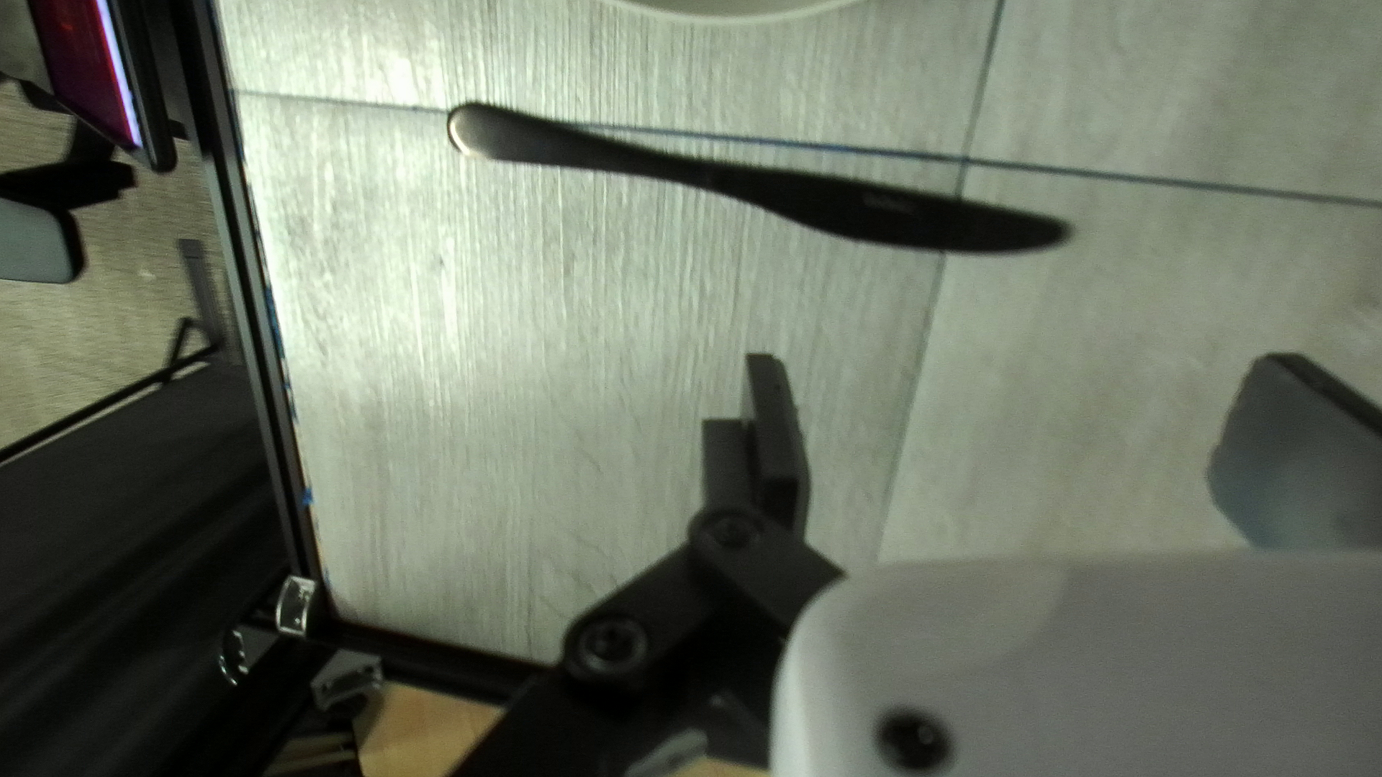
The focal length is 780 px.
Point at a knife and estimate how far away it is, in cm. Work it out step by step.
Location: (778, 194)
Endpoints: (447, 127), (1049, 247)
Size in pixels = sqrt((1049 - 447)^2 + (247 - 127)^2) = 614 px
True size: about 24.0 cm
Distance from the camera = focal length * true size / size in pixels = 780 * 24.0 / 614 = 30.5 cm
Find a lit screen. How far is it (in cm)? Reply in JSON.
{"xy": [93, 65], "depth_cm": 34.5}
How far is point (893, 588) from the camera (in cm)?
8.1
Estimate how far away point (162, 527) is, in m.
1.117
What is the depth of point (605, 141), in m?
0.306
